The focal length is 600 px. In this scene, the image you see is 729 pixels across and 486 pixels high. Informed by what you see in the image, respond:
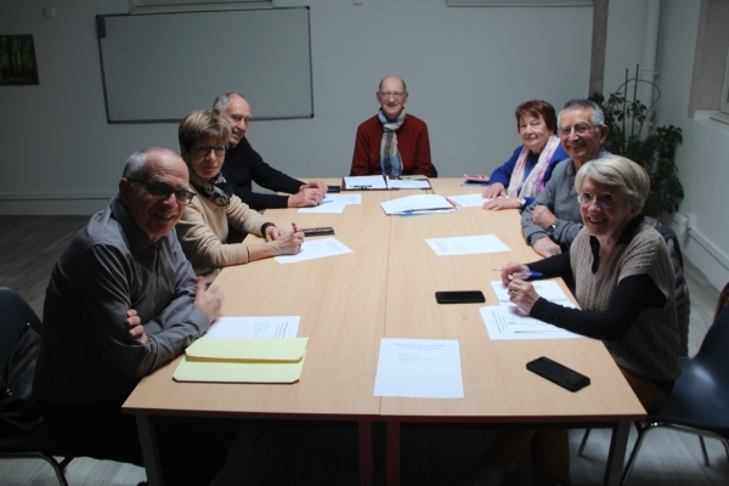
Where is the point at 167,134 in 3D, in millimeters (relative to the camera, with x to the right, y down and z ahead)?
(-1847, -1018, 5586)

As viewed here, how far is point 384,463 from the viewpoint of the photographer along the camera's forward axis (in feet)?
7.54

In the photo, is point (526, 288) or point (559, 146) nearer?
point (526, 288)

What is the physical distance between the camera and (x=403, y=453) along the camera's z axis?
231cm

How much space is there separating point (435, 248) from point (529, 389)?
109 centimetres

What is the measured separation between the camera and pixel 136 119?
18.2 ft

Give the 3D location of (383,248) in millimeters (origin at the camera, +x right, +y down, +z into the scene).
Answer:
(80, 23, 2541)

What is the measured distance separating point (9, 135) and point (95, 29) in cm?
139

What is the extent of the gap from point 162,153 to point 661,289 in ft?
4.84

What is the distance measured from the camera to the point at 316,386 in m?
1.52

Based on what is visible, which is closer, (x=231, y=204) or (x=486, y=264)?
(x=486, y=264)

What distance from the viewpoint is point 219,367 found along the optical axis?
1615 mm

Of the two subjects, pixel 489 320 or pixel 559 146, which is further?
pixel 559 146

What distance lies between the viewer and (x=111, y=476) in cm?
226

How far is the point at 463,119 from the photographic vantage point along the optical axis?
17.7 feet

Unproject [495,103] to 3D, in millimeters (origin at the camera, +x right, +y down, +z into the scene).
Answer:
(1167, -1244, 5336)

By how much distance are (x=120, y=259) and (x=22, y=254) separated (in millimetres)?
3733

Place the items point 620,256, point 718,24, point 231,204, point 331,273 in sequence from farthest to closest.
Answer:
1. point 718,24
2. point 231,204
3. point 331,273
4. point 620,256

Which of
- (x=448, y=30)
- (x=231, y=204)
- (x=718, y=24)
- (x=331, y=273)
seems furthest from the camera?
(x=448, y=30)

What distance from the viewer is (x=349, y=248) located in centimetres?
254

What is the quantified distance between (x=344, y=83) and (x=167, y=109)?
1663 mm

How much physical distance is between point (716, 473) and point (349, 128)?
4055mm

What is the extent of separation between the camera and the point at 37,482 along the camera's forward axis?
2246 millimetres
